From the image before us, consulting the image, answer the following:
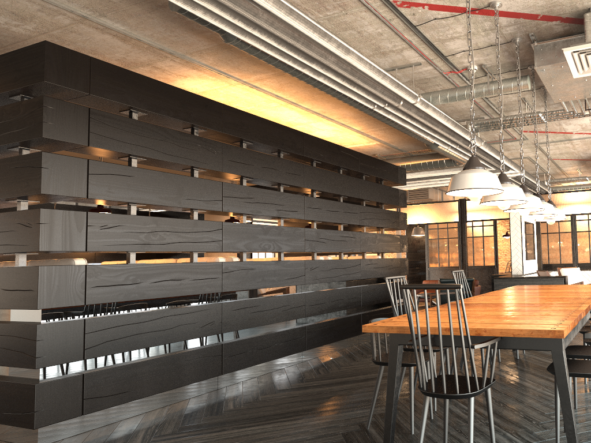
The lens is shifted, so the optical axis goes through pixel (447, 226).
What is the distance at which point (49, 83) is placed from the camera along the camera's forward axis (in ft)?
10.9

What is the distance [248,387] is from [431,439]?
2312 millimetres

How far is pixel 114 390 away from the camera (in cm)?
360

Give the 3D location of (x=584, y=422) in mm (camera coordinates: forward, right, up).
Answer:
(3308, 945, -1353)

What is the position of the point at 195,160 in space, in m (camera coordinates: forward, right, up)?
(4.37, -2.30, 0.60)

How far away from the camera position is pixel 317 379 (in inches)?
188

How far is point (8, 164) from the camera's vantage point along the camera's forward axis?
338 cm

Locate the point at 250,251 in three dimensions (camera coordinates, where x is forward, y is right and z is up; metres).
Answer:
(4.92, -2.02, -0.26)

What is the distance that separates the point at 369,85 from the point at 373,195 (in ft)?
10.2

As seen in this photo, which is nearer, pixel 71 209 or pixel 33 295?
pixel 33 295

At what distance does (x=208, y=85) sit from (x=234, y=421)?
11.5 ft

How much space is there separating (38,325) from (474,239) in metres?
11.1

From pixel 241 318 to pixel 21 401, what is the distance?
1.78 meters

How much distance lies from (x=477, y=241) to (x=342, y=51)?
10.4 metres

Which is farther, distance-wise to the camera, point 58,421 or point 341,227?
point 341,227

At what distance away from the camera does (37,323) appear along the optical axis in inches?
126

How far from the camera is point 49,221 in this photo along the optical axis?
3.26 m

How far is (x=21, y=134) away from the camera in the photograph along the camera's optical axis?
334 cm

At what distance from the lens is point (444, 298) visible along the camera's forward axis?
926cm

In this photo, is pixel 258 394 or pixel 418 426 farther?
pixel 258 394

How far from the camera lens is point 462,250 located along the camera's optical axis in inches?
501

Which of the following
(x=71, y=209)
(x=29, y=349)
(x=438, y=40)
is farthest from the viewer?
(x=71, y=209)

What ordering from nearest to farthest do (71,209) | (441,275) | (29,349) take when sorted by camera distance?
(29,349), (71,209), (441,275)
